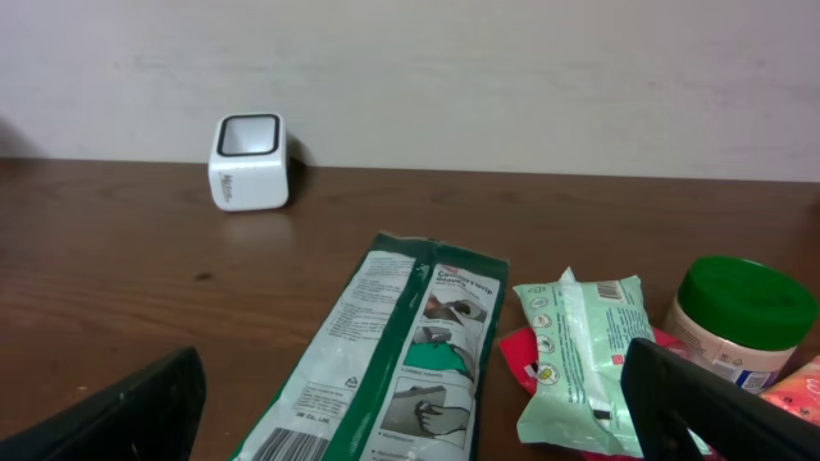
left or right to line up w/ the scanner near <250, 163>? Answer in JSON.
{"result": "left"}

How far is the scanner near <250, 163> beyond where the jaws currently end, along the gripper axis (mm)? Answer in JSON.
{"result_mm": 380}

